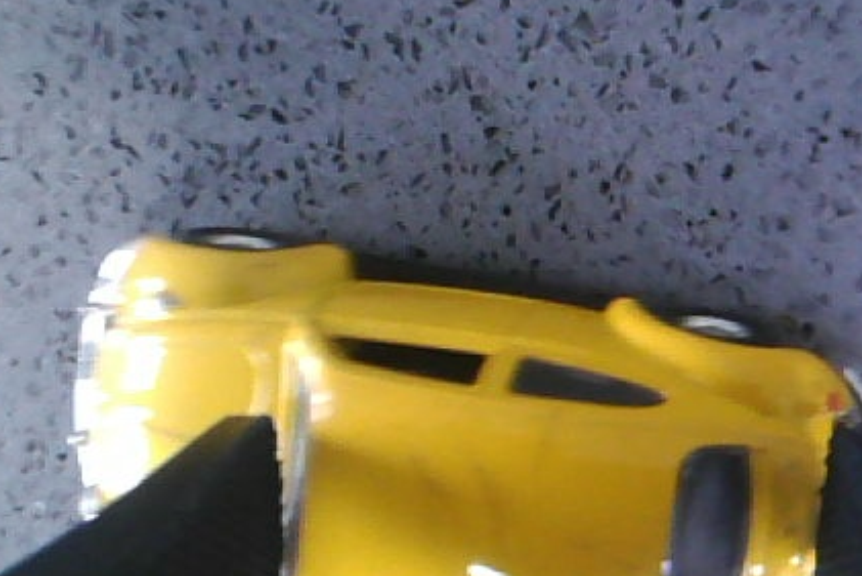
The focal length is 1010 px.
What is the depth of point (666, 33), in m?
0.143
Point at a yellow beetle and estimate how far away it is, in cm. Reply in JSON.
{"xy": [535, 488], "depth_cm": 11.1}
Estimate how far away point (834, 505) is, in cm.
11.3
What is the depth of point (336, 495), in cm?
11.2
